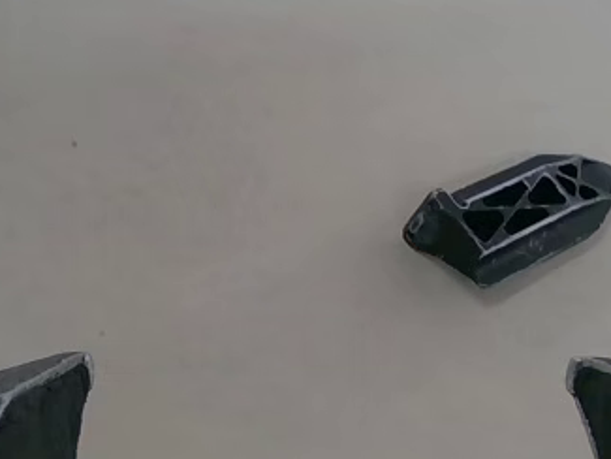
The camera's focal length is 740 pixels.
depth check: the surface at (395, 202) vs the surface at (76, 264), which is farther The surface at (395, 202)
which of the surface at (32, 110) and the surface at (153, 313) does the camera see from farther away The surface at (32, 110)
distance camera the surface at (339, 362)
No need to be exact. 168 millimeters
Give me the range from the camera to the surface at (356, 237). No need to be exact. 192 millimeters
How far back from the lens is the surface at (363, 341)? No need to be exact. 173 millimeters
